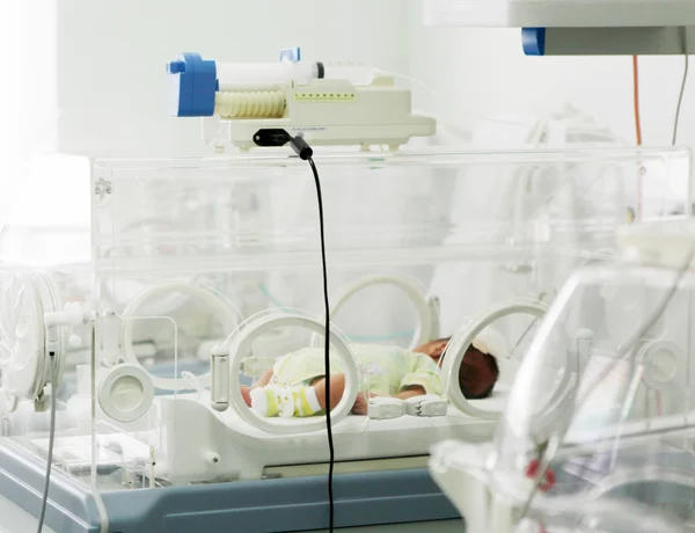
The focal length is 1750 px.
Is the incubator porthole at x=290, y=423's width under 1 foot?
yes
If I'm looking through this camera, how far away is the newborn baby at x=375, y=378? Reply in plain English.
It's about 7.9 feet away.
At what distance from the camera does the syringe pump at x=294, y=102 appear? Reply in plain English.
8.0 feet.
